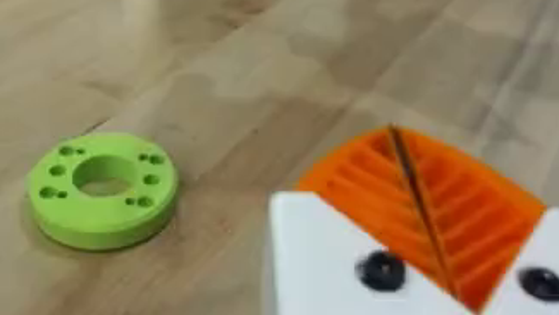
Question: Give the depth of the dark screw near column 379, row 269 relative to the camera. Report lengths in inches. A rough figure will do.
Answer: It's about 4 inches away.

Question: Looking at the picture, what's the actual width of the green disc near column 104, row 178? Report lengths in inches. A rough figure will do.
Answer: It measures about 3 inches.

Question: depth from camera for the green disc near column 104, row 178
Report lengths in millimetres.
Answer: Roughly 404 millimetres from the viewpoint.

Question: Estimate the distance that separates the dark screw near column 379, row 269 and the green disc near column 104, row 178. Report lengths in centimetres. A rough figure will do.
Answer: approx 32 centimetres

